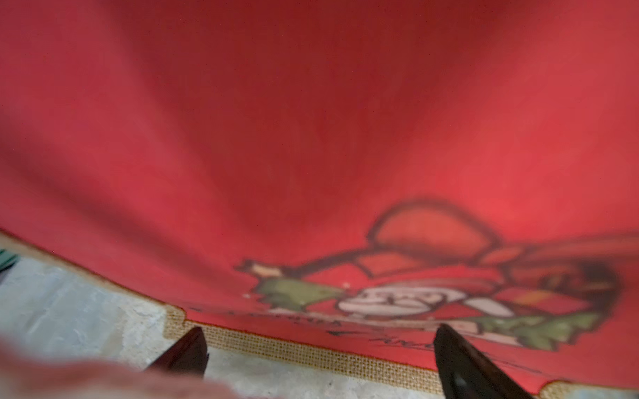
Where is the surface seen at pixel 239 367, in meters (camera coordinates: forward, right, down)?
(0.153, -0.052, 0.102)

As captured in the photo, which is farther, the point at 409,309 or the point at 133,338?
the point at 133,338

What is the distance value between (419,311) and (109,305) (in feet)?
0.685

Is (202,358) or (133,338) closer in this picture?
(202,358)

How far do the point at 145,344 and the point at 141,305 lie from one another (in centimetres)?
2.5

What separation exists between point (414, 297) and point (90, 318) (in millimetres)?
216

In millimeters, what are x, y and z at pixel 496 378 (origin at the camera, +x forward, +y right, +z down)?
(65, 49, 46)

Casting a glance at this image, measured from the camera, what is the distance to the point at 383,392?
0.144m

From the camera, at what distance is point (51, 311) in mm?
168

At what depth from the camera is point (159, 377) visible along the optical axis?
68mm

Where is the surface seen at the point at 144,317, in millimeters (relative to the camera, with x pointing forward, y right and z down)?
(166, -123, 78)

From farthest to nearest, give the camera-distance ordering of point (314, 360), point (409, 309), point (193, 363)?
point (314, 360), point (409, 309), point (193, 363)

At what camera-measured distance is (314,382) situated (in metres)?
0.148

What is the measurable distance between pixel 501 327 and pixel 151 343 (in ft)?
0.674

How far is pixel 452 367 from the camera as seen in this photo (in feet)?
0.265

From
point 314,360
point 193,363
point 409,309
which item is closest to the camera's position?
point 193,363

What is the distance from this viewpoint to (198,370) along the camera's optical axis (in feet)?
0.285

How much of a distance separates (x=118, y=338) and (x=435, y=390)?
0.211m

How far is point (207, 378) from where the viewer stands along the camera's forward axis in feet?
0.494

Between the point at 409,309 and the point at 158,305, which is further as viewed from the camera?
the point at 158,305

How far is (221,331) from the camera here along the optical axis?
0.162 m

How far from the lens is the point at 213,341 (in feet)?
0.521
